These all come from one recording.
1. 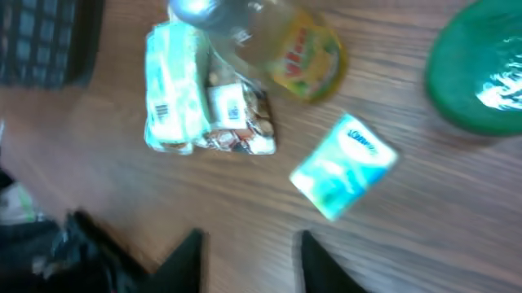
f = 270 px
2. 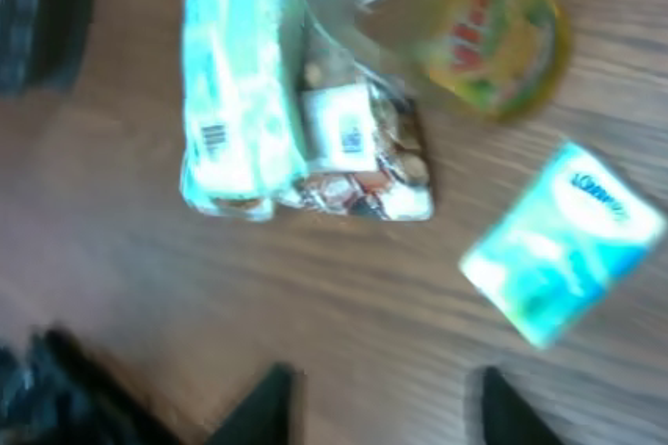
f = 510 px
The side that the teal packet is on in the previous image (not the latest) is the right.
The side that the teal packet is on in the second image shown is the right.
